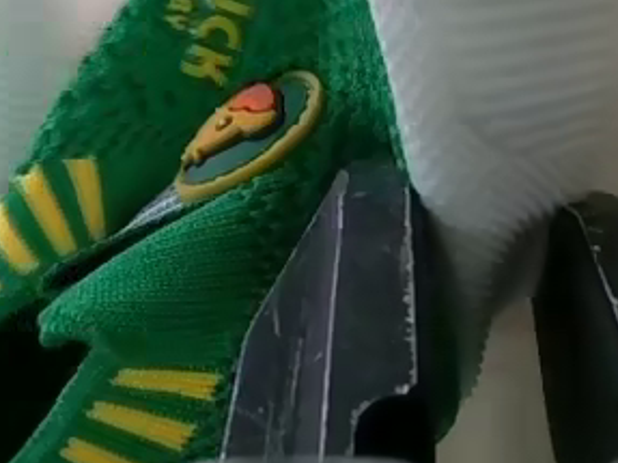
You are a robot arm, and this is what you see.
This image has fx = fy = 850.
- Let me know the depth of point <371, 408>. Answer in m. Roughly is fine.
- 0.06 m.
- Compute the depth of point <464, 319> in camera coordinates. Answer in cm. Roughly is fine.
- 8 cm.
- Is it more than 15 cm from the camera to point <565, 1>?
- No.
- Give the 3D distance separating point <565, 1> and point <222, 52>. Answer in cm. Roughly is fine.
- 5 cm.
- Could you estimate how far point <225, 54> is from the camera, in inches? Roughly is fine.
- 4 in.
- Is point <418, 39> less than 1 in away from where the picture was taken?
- No.
